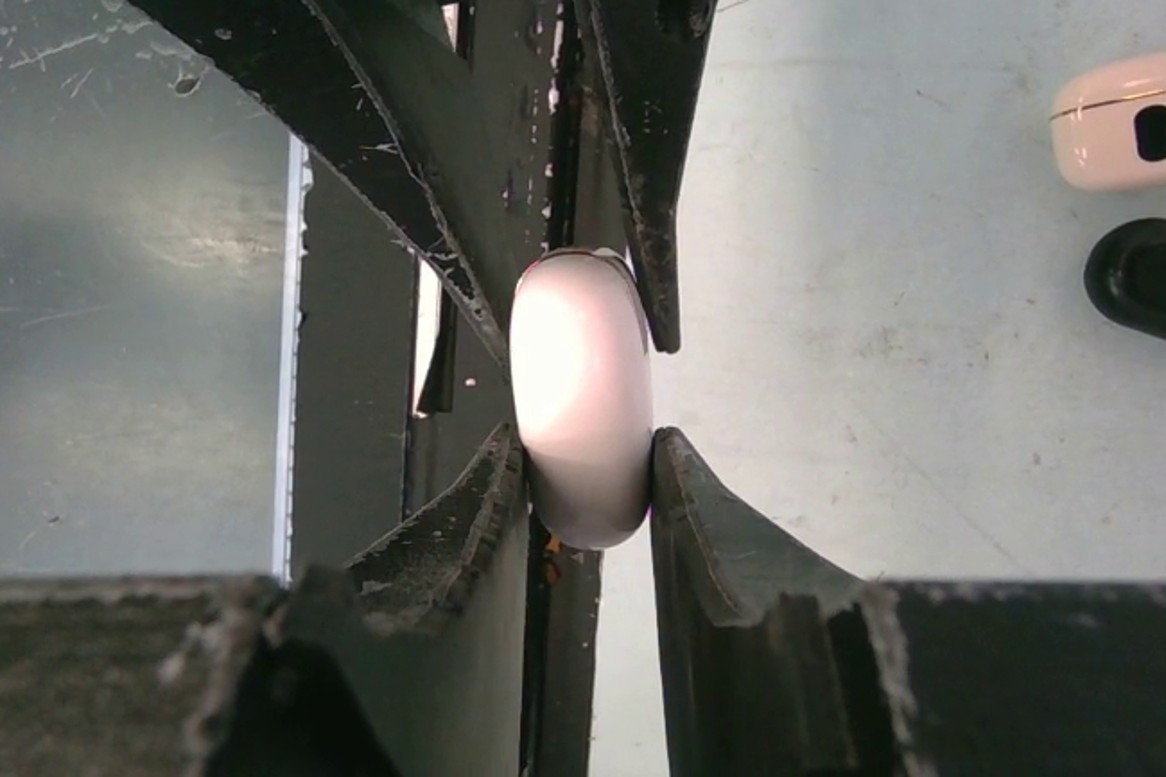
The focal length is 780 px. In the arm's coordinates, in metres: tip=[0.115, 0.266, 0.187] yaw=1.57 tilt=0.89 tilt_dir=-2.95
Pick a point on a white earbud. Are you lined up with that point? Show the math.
White earbud: pixel (580, 350)
Going straight down, the gripper lands at: (590, 440)
Gap right in the image ≈ 0.004 m
Gap up in the image ≈ 0.017 m
Image right, in the arm's axes = (cos(yaw), sin(yaw)) = (cos(1.57), sin(1.57)) = (0.001, 1.000)
Image up, in the arm's axes = (-sin(yaw), cos(yaw)) = (-1.000, 0.001)
Move = gap right × image right + gap up × image up = 0.004 × (0.001, 1.000) + 0.017 × (-1.000, 0.001) = (-0.017, 0.004) m
Target = tip + move = (0.115, 0.266) + (-0.017, 0.004) = (0.098, 0.270) m
Length of the move = √((-0.017)² + 0.004²) = 0.017 m
Lined up (within 0.02 m)? 0.017 < 0.02, so yes
